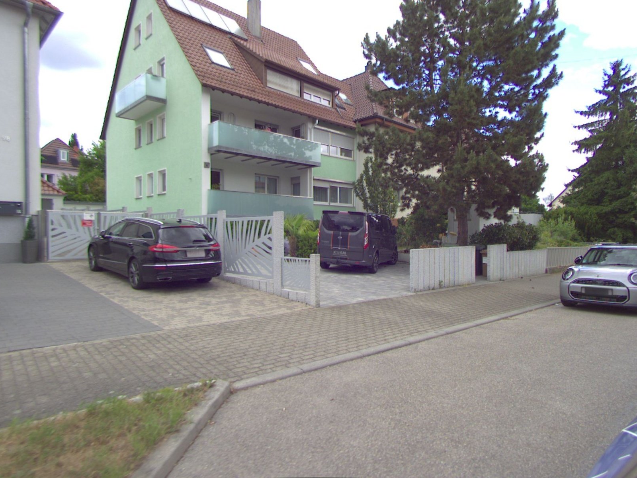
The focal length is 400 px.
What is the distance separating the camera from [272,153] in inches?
716

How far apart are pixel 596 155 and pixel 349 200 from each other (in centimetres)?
2525

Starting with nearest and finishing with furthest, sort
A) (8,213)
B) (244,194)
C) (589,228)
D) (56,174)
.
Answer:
(8,213) < (244,194) < (589,228) < (56,174)

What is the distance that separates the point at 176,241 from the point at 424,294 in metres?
5.87

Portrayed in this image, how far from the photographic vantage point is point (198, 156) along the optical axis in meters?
16.9

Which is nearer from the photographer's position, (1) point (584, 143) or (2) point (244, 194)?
(2) point (244, 194)

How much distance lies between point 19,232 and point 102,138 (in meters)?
16.3

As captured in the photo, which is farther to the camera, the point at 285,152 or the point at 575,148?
the point at 575,148

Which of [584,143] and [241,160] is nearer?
[241,160]

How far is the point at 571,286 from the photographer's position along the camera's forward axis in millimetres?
8898

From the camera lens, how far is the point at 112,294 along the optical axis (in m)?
7.91

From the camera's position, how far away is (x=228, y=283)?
9.61 m

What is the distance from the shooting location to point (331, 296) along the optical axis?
878 centimetres

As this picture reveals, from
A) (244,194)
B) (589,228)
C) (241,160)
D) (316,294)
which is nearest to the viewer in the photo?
(316,294)

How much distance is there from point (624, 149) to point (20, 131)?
42.0 metres

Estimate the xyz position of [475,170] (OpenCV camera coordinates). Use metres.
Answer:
(5.02, -2.11, 12.59)

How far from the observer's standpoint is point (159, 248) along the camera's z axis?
820cm

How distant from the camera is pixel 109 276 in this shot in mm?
9873

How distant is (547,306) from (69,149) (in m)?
52.9

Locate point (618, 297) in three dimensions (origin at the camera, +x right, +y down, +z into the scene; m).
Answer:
(6.20, 1.16, 8.20)

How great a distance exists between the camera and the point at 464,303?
28.5 feet

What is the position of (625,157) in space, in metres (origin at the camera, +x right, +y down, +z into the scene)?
(26.81, -6.90, 34.56)

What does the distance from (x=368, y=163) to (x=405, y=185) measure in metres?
6.65
